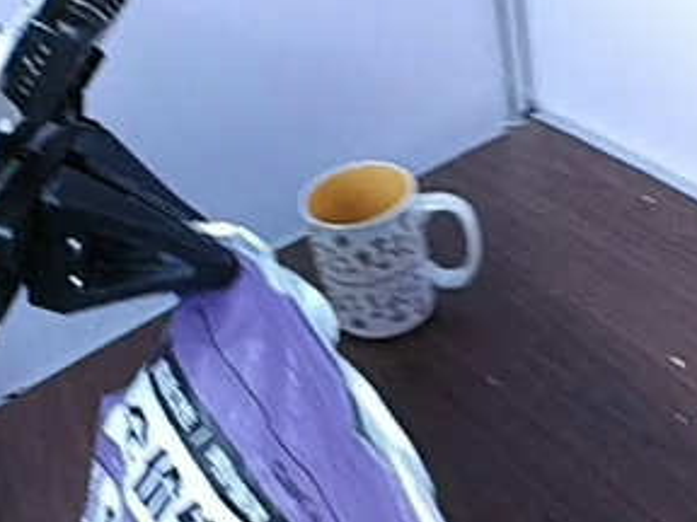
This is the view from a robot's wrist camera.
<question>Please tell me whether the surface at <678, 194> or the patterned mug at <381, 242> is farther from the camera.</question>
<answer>the surface at <678, 194></answer>
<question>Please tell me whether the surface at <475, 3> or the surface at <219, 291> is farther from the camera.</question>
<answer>the surface at <475, 3></answer>
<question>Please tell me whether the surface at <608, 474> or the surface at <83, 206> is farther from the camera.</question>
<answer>the surface at <608, 474></answer>
